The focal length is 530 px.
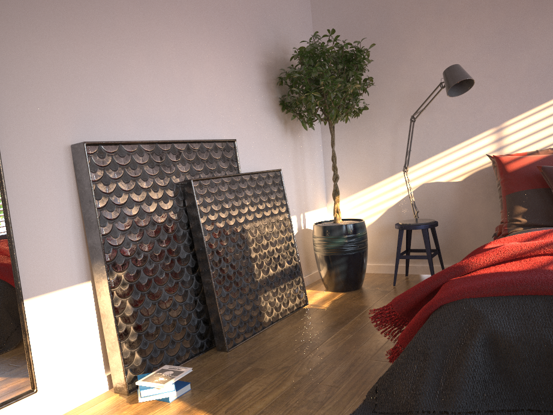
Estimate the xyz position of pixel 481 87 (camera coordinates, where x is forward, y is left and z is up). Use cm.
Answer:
(415, -158, 92)

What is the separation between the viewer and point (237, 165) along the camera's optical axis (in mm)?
3560

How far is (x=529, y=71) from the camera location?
3964 mm

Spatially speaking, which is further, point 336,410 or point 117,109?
point 117,109

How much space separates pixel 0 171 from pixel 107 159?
52 cm

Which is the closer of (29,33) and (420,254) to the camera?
(29,33)

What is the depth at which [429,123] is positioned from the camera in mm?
4372

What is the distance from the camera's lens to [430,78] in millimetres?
4329

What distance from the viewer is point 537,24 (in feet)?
12.8

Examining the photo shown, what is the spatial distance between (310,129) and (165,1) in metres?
1.89

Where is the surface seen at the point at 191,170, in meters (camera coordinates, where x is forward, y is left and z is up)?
(3.16, 0.50, 0.22)

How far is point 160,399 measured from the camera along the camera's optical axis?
2464 mm

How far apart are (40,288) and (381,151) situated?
3.10 meters

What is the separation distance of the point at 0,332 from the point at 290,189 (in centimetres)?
260

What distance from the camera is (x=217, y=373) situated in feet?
8.98

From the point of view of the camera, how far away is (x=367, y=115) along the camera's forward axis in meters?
4.64

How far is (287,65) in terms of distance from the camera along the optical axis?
4387mm

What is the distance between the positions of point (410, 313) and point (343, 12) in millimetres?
3005

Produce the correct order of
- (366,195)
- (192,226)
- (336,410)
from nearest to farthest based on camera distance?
(336,410) → (192,226) → (366,195)

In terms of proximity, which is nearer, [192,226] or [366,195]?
[192,226]

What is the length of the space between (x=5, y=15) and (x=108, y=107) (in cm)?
63

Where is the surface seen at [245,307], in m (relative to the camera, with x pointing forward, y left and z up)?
(3.28, 0.19, -0.62)

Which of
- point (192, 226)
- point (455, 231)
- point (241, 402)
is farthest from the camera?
point (455, 231)
